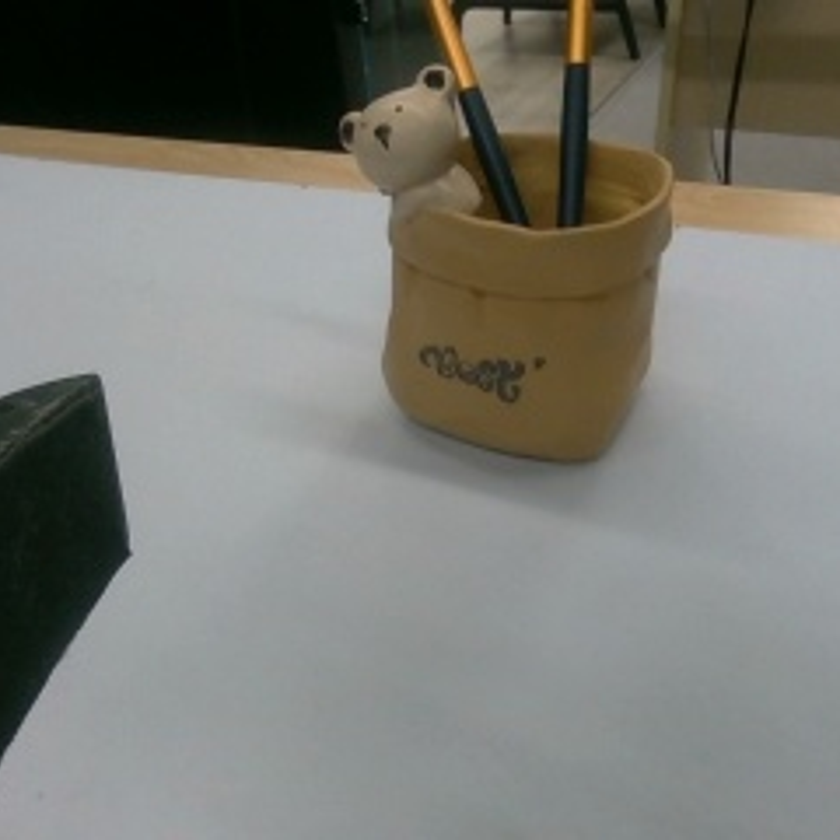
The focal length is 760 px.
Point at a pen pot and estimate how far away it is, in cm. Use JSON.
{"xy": [523, 302], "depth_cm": 19.6}
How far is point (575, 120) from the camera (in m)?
0.207
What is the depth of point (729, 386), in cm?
25.3
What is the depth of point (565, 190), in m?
0.206
